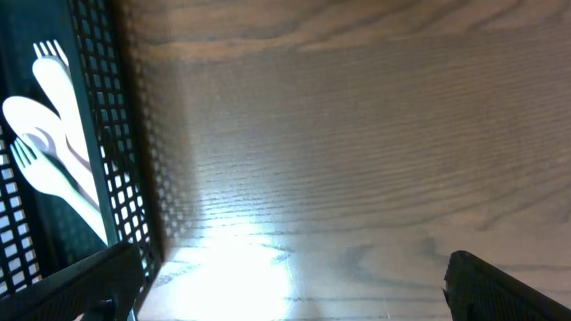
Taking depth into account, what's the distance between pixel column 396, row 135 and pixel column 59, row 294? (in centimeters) 26.4cm.
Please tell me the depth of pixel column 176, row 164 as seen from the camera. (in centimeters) 29.4cm.
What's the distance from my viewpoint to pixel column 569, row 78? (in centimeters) 27.1cm.
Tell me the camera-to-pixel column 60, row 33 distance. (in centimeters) 26.8cm.
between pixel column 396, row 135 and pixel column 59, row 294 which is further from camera Pixel column 396, row 135.
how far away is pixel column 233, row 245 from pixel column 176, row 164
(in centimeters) 9.1cm.
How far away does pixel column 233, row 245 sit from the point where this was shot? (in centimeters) 30.6cm.
